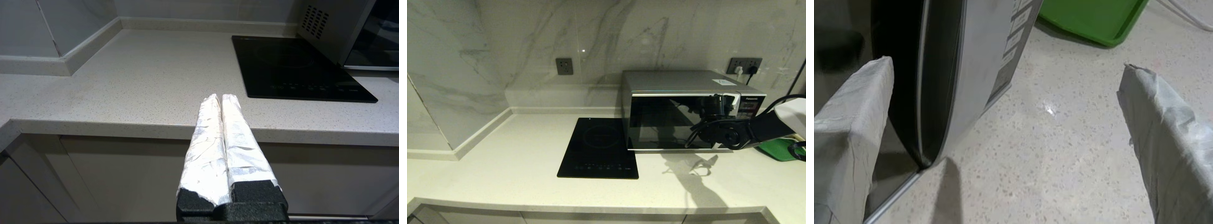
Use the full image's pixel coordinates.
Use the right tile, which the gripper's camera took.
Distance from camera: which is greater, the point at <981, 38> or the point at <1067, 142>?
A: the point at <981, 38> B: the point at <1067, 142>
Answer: B
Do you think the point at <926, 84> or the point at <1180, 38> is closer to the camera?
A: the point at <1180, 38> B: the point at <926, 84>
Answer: B
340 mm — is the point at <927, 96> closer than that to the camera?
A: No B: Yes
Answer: B
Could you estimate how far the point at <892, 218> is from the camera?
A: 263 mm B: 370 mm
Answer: A
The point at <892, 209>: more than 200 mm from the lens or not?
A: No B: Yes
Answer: B
